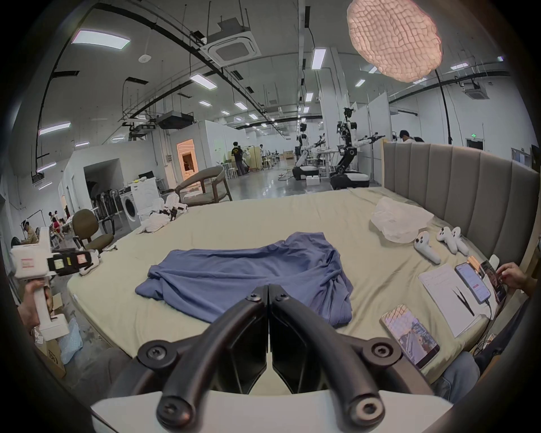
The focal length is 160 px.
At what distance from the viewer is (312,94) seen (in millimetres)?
5513

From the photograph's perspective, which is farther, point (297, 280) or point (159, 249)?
point (159, 249)

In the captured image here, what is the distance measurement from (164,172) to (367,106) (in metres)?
8.267

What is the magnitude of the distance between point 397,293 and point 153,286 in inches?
27.00

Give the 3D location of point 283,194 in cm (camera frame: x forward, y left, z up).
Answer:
(316.3, -26.0, 43.5)

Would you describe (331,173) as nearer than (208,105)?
Yes

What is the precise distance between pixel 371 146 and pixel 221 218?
11.474 ft

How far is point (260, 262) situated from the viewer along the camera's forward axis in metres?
0.475

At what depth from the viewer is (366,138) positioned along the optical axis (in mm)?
2108

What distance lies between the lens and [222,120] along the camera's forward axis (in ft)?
22.875

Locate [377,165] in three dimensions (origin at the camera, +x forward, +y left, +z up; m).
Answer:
(2.731, -2.216, 1.052)

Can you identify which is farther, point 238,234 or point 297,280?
point 238,234

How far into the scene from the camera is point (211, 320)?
0.290m

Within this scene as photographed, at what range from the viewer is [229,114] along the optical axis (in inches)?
268.73

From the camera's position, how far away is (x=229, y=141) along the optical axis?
7.239m

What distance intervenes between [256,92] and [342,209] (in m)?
8.795

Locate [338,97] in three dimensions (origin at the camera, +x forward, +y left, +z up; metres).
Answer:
(4.564, -2.524, 4.465)

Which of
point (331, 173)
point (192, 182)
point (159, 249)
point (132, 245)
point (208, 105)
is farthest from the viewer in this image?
point (208, 105)

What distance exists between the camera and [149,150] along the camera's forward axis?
6027 millimetres

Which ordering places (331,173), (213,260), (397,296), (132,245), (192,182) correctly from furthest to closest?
(331,173) → (192,182) → (132,245) → (213,260) → (397,296)

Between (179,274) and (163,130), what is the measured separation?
873.0 centimetres

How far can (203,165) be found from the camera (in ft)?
22.562

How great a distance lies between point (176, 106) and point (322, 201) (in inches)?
329.92
